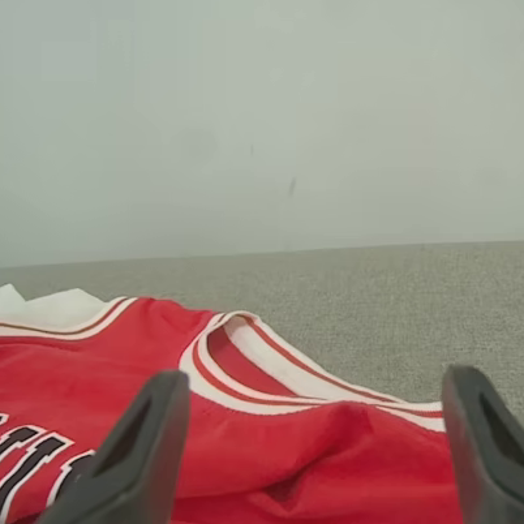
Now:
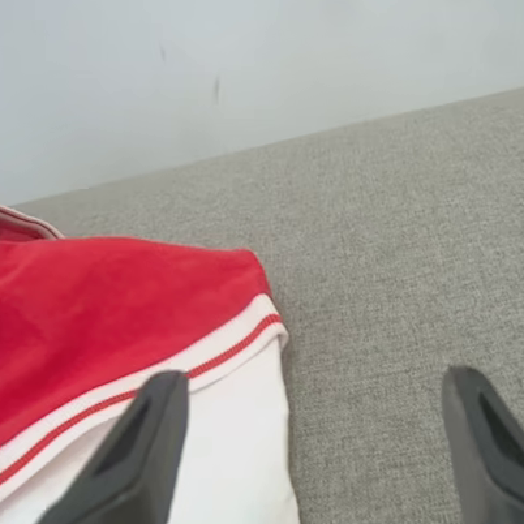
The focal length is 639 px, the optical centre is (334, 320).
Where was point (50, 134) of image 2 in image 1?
[137, 200]
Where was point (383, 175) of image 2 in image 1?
[431, 306]
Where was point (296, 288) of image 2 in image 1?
hidden
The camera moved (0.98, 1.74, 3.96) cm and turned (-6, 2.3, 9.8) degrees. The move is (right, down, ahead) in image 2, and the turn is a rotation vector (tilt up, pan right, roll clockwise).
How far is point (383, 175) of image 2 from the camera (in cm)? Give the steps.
In image 1: (431, 306)
Lens distortion: small
With the camera's turn undone = (431, 306) rotated by (6, -2.3, -9.8) degrees = (396, 225)
Shift in y = 225 − 175 = 50 px
Pixels from centre = 225 − 320 = -95 px
Depth = (focal length × move down − pixels from centre × move ahead) ÷ shift = (639 × 1.74 − (-95) × 3.96) ÷ 50 = (1111.86 − (-376.2)) ÷ 50 = 1488.06 ÷ 50 = 29.8 cm
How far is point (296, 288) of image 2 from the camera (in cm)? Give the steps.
In image 1: hidden, so can't triangulate
Depth by eye ≈ 23.7 cm
